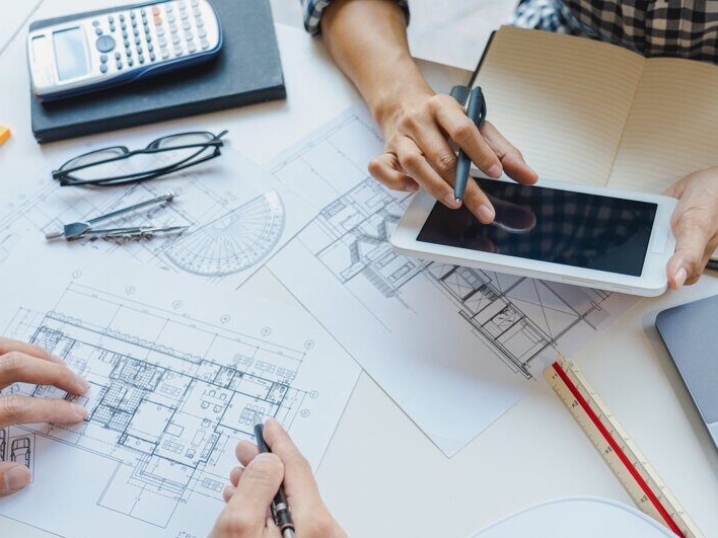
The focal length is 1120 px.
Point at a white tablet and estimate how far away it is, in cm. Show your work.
Location: (551, 234)
Edge pixels: (399, 226), (672, 242)
Size in pixels = √((672 - 399)² + (242 - 226)²) = 273 px
Real size ≈ 20.0 cm
Depth = focal length × real size / size in pixels = 1120 × 20.0 / 273 = 82.1 cm
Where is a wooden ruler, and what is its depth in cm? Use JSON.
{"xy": [626, 458], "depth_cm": 77.5}
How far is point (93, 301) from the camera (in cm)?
85.0
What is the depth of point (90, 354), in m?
0.829
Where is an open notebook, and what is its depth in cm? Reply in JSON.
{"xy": [638, 121], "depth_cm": 89.2}
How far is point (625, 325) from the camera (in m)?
0.830
